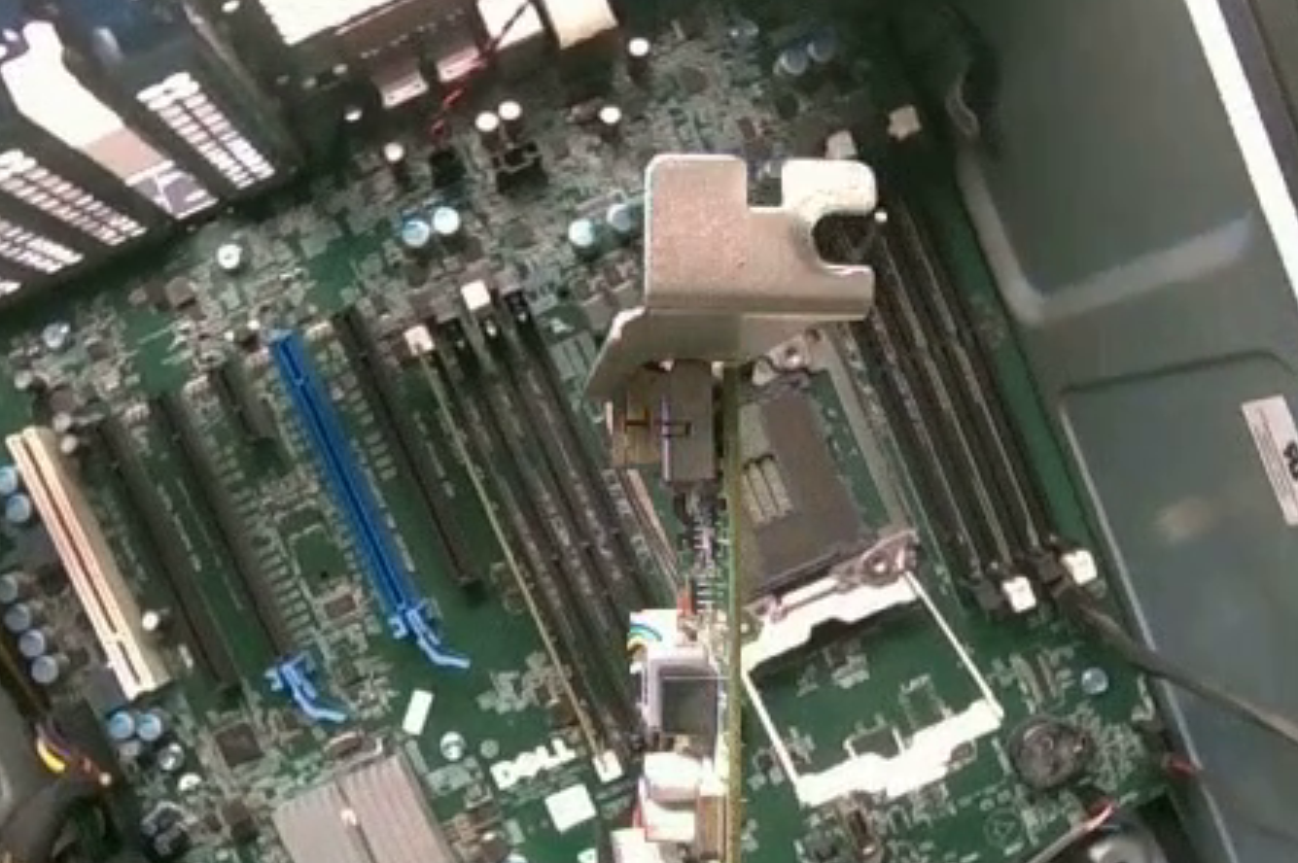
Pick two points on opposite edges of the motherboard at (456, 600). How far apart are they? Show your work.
Actual span ~ 30.8 cm
Opposite edges: (126, 766), (1008, 325)
Apparent span = sqrt((1008 - 126)**2 + (766 - 325)**2) = 986 px
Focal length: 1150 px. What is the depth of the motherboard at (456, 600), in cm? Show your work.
Depth = focal length * actual span / apparent span = 1150 * 30.8 / 986 = 35.9 cm
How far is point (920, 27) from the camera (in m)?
0.33
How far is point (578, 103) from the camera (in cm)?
34.7
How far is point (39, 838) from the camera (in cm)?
29.3
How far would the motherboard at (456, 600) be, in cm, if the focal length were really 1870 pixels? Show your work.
Depth = focal length * actual span / apparent span = 1870 * 30.8 / 986 = 58.4 cm
